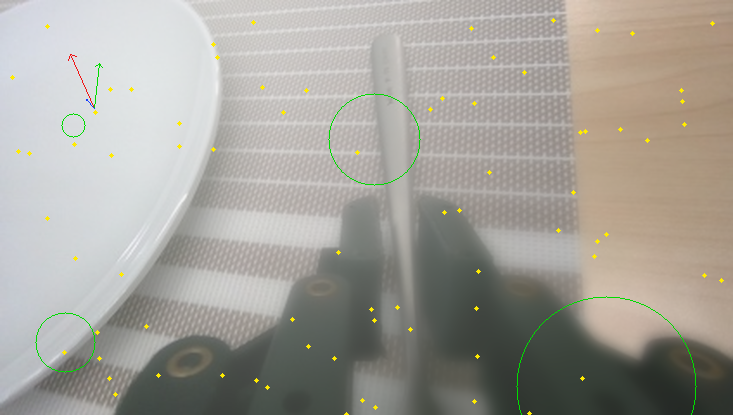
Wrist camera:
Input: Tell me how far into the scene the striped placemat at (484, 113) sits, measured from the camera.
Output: The camera is 12.9 centimeters from the striped placemat at (484, 113).
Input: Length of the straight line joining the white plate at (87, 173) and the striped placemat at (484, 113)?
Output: My estimate is 15.8 centimeters.
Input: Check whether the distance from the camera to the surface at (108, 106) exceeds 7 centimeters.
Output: Yes.
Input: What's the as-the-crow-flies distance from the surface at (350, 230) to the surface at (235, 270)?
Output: I'd say 5.9 centimeters.
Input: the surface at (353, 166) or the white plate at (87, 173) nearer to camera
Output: Should be the surface at (353, 166).
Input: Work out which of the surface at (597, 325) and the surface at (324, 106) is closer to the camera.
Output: I'd say the surface at (597, 325).
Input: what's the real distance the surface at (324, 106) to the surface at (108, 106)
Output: roughly 10.2 centimeters
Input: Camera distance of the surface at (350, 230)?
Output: Roughly 8.3 centimeters.
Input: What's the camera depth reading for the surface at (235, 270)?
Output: 12.4 centimeters, roughly.
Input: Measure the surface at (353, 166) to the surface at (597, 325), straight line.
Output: Roughly 8.5 centimeters in a straight line.
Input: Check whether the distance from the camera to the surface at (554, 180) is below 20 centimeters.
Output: Yes.
